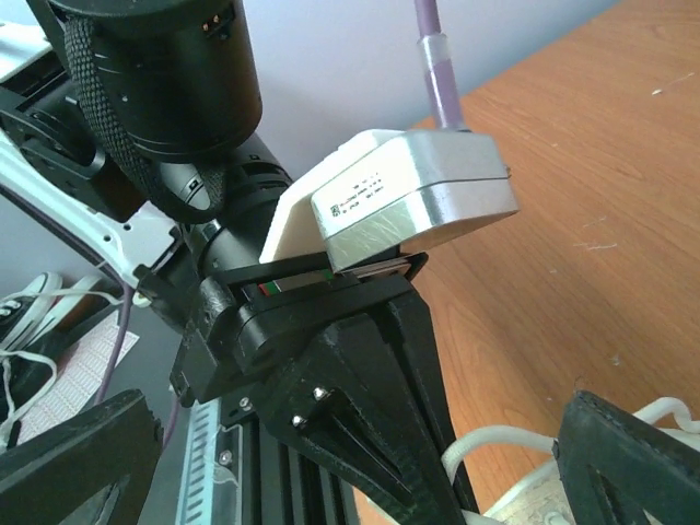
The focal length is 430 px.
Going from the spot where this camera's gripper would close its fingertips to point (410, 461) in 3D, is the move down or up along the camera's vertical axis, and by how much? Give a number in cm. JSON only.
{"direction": "down", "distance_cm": 2.8}

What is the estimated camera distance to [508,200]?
0.110 m

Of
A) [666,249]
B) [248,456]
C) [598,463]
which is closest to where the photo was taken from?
[598,463]

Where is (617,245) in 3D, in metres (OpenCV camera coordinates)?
(0.213, -0.013, 0.338)

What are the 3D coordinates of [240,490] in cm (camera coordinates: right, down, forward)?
(-9.3, 19.3, 35.9)

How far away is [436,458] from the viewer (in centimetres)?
13.6

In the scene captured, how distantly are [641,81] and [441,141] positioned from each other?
1.610 ft

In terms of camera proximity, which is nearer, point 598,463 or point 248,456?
point 598,463

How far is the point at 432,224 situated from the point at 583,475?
58mm

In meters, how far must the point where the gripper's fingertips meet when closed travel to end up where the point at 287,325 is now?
0.040

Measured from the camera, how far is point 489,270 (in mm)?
386

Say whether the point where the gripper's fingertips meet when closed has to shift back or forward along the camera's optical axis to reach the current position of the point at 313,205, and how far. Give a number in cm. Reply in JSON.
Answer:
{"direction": "forward", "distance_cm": 2.2}

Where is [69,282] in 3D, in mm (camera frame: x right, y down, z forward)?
(-496, 37, 749)

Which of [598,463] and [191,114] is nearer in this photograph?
[598,463]

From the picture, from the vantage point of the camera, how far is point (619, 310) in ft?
0.995

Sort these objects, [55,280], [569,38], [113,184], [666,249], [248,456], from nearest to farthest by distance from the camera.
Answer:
[113,184], [666,249], [248,456], [569,38], [55,280]

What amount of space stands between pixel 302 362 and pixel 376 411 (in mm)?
29

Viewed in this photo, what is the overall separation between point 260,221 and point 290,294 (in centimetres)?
4.6

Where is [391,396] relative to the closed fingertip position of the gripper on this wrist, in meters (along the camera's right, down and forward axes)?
(0.012, 0.009, 0.040)

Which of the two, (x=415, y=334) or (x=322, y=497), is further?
(x=322, y=497)

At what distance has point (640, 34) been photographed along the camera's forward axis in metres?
0.514

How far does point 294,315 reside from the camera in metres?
0.130

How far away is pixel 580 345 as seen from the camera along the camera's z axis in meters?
0.301

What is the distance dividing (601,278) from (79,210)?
419 millimetres

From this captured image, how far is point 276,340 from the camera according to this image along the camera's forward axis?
4.92 inches

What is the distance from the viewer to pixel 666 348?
27.2cm

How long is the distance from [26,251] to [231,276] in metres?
0.759
